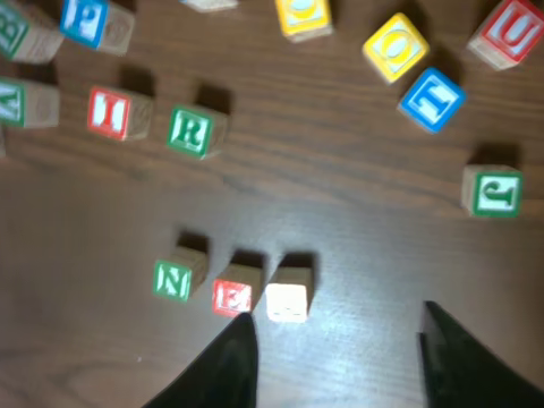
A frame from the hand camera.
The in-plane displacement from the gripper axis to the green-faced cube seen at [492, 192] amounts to 10.7 cm to the right and 2.3 cm down.
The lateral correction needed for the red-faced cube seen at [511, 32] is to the right.
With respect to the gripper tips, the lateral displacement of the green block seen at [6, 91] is 23.4 cm to the left.
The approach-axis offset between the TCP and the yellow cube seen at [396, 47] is 17.4 cm.
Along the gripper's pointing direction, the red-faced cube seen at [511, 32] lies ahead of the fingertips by 16.8 cm.
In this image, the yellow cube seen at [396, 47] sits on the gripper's right.
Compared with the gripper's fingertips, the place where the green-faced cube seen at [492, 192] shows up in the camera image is higher.
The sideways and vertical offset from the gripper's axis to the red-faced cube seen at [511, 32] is 10.8 cm to the right and 7.3 cm up.
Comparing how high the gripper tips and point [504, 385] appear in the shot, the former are higher.
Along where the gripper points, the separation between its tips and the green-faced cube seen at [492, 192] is 15.1 cm.
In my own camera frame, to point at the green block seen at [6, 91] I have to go up.
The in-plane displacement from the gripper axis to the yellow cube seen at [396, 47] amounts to 4.1 cm to the right and 6.4 cm up.
